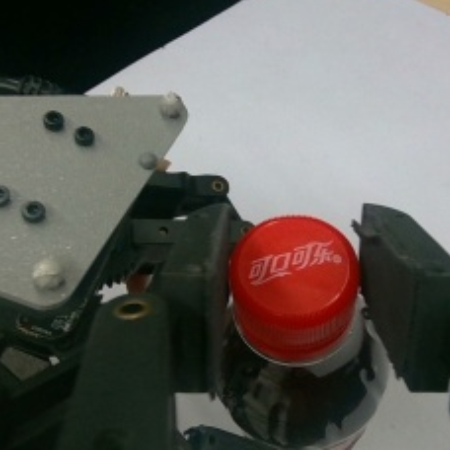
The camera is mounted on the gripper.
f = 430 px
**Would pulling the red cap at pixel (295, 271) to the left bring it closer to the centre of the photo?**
yes

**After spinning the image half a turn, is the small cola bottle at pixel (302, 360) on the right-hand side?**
no

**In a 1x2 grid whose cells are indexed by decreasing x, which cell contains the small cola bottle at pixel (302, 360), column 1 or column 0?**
column 0

